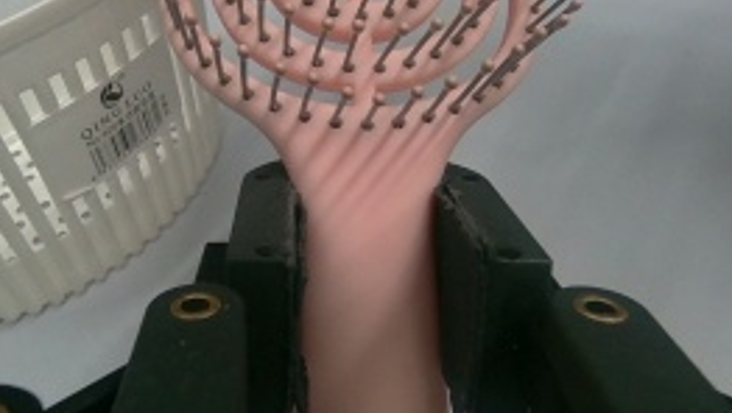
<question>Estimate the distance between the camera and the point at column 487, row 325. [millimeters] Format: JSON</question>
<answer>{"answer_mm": 76}</answer>
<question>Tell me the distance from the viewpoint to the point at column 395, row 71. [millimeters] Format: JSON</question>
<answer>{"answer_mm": 85}</answer>
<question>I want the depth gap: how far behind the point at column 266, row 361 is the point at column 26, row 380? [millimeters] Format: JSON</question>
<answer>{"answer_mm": 101}</answer>
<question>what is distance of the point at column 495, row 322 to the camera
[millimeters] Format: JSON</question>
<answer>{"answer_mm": 76}</answer>
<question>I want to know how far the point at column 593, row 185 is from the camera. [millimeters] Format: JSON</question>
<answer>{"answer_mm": 240}</answer>
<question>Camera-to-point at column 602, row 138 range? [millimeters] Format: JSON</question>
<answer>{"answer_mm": 258}</answer>
